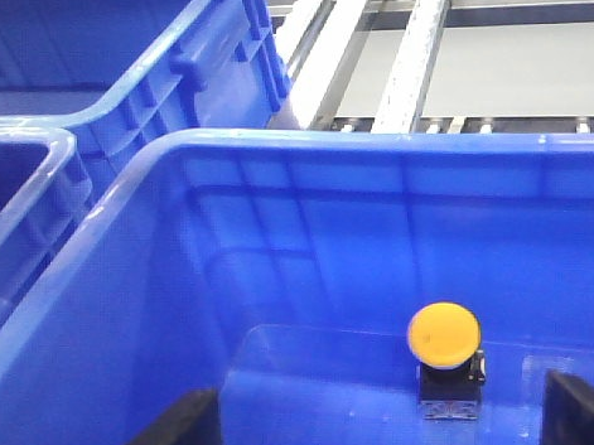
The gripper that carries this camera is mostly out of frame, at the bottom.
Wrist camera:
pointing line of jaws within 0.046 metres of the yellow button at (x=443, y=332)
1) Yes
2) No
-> 2
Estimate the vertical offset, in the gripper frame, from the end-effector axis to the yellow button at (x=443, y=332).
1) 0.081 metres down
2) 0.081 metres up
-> 1
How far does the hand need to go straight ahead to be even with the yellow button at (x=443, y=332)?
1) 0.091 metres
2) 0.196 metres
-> 2
